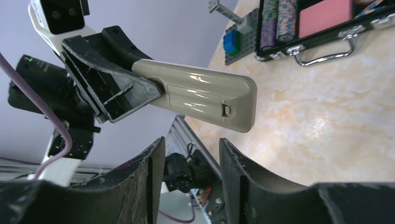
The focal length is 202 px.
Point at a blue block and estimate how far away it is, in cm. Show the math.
Position in the image: (232, 42)
Endpoints: (229, 31), (232, 52)
Span in the image = √((232 − 229)² + (52 − 31)²) = 21 px
Actual span ≈ 5.9 cm
Depth = focal length × actual span ÷ span in the image = 202 × 5.9 ÷ 21 = 56.8 cm
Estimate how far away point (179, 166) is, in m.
0.503
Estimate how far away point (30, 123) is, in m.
0.599
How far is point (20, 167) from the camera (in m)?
0.631
